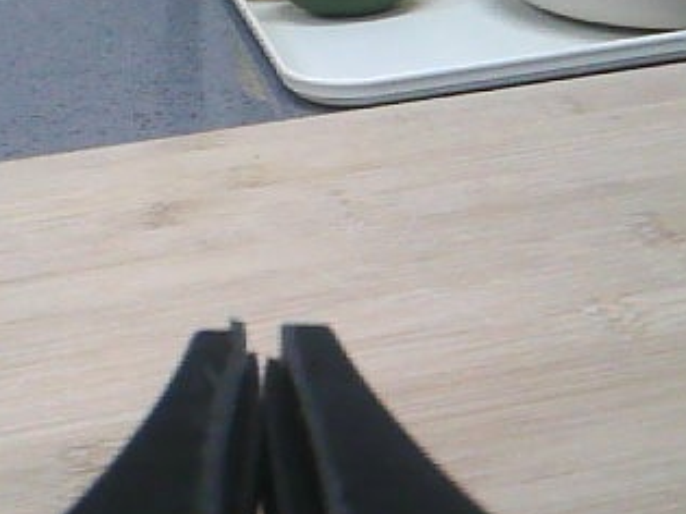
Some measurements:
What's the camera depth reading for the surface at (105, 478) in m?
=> 0.084
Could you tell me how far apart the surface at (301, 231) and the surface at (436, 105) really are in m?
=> 0.109
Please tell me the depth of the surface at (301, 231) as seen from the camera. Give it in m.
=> 0.310
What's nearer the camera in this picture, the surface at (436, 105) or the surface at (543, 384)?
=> surface at (543, 384)
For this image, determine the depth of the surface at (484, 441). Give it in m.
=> 0.225
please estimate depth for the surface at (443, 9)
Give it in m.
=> 0.552
